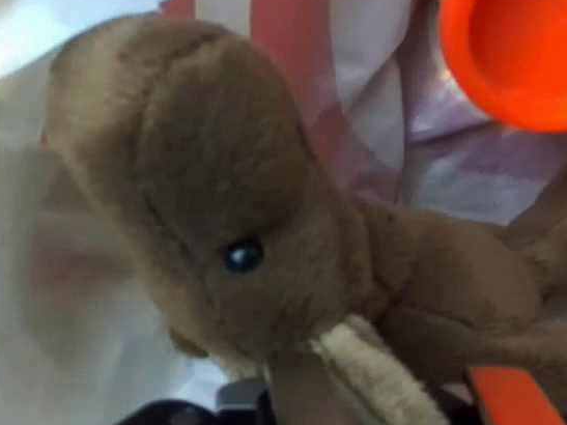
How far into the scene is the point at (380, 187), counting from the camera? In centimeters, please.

Roughly 22.2 cm

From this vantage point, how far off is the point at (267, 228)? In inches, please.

Roughly 5.1 in

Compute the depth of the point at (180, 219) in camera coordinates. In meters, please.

Roughly 0.122 m

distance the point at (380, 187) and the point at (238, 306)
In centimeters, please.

Roughly 10.2 cm

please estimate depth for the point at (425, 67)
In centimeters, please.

Roughly 21.0 cm

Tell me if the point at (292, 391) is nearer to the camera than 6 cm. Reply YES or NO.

NO

